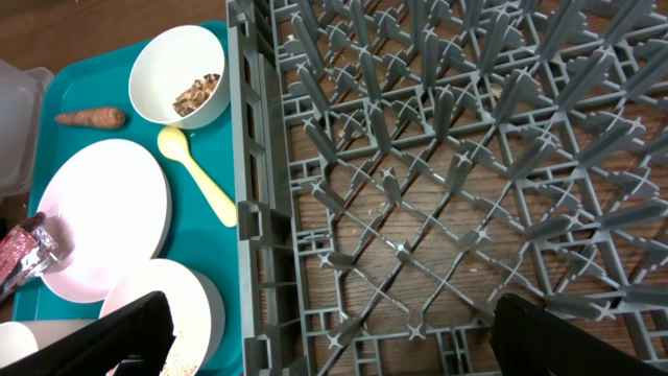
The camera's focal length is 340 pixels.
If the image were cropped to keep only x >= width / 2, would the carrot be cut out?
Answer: Yes
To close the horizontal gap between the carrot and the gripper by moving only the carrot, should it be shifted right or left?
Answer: Right
